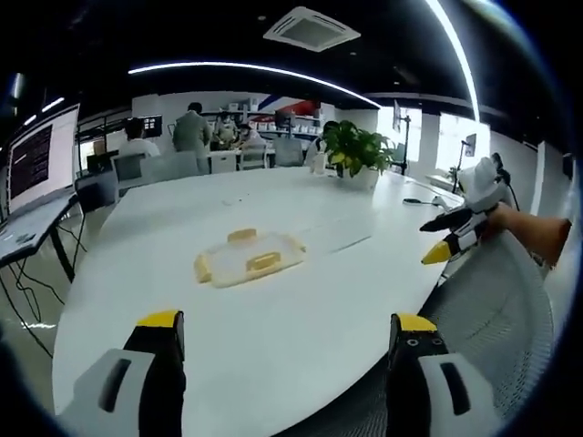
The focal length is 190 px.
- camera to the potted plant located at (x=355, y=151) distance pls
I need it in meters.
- 0.80 m.
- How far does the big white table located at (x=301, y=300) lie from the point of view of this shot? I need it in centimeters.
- 26 cm.
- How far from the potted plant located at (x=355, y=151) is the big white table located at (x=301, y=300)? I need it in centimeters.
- 76 cm.
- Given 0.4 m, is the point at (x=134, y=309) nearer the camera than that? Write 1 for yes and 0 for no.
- 1
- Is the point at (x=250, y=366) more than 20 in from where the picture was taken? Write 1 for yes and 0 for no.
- 0
